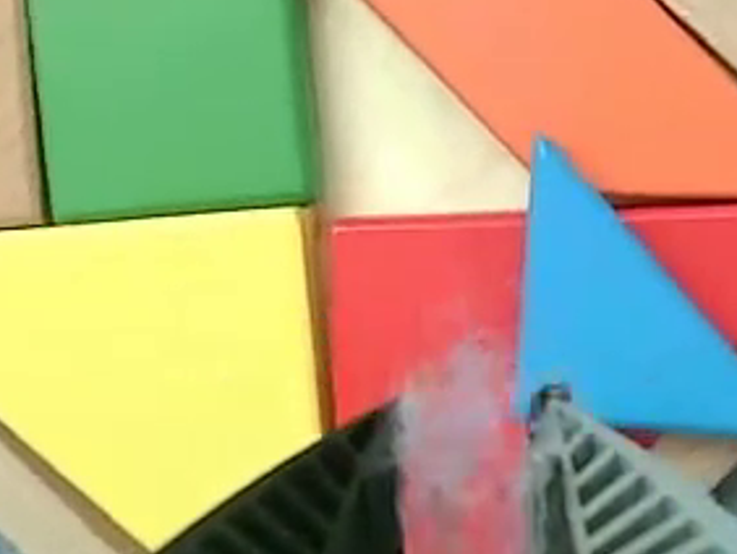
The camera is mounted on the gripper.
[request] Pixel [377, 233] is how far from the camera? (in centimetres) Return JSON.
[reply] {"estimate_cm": 15.0}
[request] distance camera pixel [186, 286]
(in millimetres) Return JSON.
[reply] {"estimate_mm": 155}
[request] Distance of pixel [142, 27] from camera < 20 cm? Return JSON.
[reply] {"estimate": true}
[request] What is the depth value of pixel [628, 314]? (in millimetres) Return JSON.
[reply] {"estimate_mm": 141}
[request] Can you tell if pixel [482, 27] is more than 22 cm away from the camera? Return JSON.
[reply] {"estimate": false}
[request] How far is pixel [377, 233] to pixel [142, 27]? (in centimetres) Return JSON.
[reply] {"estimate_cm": 4.0}
